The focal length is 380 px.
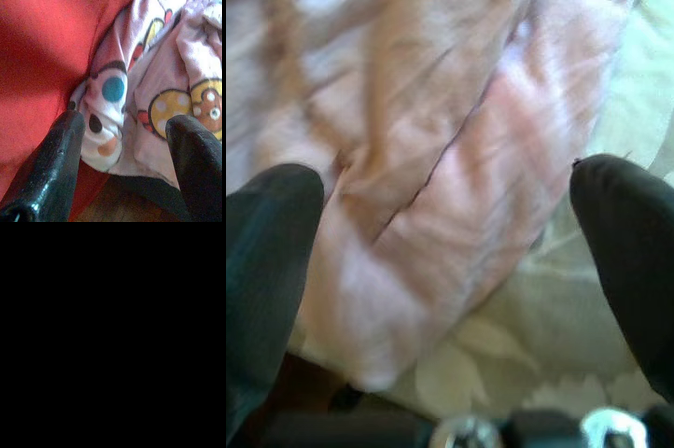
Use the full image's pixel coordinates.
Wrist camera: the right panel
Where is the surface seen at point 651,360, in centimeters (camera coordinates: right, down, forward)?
(3.9, 2.7, 7.3)

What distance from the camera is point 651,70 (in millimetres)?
136

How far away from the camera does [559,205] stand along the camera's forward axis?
125 mm

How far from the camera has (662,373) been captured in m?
0.07

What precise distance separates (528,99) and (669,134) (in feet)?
0.20

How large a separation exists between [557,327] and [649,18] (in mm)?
119

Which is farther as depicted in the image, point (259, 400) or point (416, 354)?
point (416, 354)

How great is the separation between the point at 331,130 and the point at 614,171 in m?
0.08

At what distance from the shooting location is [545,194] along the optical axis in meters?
0.12

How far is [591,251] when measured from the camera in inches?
3.85

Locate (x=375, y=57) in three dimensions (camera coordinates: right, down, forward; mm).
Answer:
(-22, -49, 109)

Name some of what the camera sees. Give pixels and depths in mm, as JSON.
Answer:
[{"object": "floral sheet", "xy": [671, 111], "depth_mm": 137}]

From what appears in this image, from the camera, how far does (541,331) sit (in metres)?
0.13

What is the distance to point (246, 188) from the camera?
7.3 cm

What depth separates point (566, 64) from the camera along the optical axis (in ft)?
0.40

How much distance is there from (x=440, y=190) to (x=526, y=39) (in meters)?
0.06
